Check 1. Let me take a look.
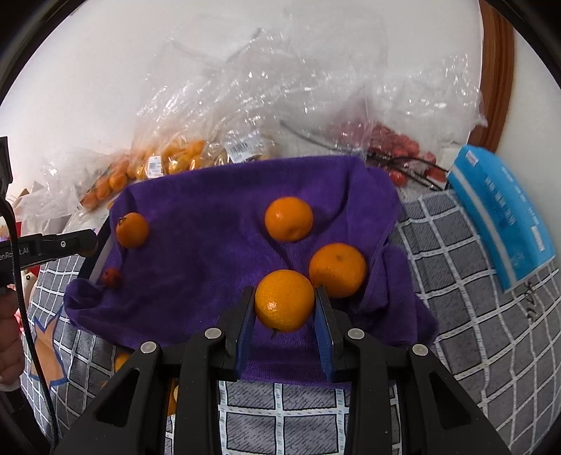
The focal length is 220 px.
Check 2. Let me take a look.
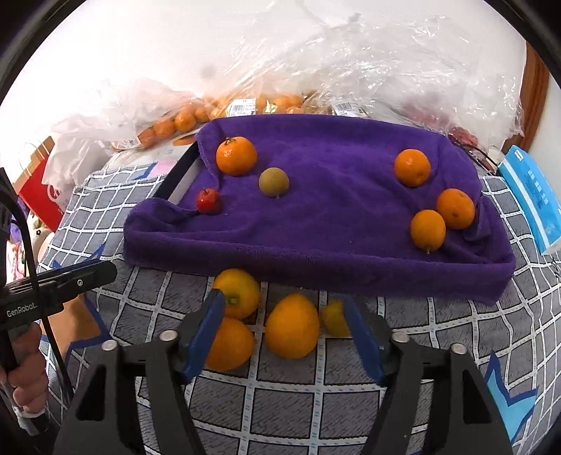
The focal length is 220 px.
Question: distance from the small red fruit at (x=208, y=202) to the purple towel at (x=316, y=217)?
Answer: 9.5 centimeters

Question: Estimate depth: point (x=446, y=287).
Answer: 11.9 centimeters

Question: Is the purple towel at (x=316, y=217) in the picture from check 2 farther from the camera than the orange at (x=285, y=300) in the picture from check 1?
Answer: yes

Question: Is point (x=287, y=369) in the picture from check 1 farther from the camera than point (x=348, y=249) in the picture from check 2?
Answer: no

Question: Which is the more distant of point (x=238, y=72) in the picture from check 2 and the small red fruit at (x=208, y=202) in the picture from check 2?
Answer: point (x=238, y=72) in the picture from check 2

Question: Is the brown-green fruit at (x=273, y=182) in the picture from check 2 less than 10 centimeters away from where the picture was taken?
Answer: no

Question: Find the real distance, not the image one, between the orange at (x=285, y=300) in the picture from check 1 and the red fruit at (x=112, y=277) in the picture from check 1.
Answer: 20.2 centimeters

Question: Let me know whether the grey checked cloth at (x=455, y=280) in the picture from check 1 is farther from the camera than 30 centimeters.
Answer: no

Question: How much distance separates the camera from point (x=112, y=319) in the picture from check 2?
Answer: 13.3 centimeters

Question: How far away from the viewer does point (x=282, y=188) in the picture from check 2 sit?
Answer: 19.0 centimeters

